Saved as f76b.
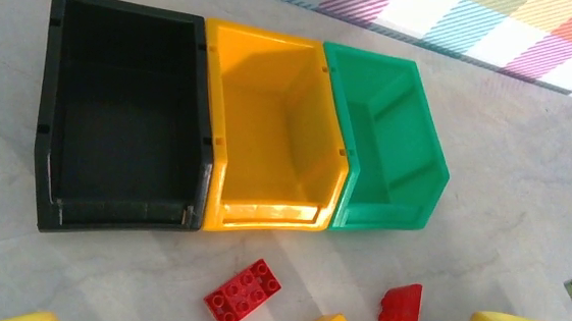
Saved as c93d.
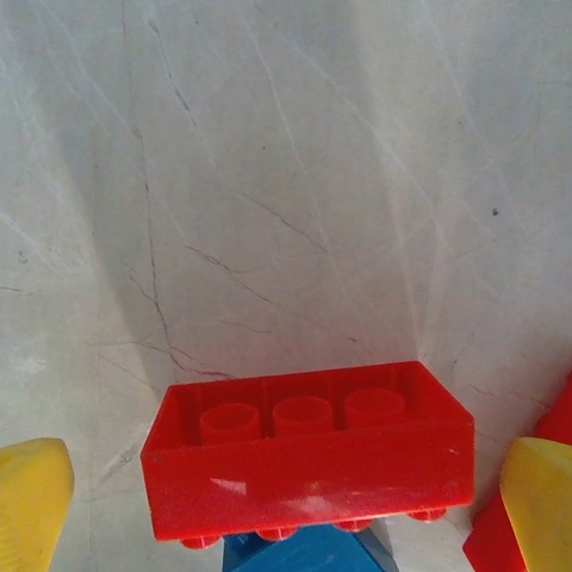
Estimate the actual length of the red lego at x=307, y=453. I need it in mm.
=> 63 mm
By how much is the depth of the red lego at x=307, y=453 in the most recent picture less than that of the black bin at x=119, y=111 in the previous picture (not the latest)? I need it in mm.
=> 283 mm
